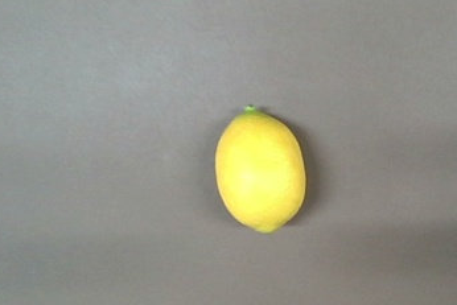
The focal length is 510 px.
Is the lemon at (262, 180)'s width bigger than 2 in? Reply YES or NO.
YES
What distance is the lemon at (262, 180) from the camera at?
35.2 cm
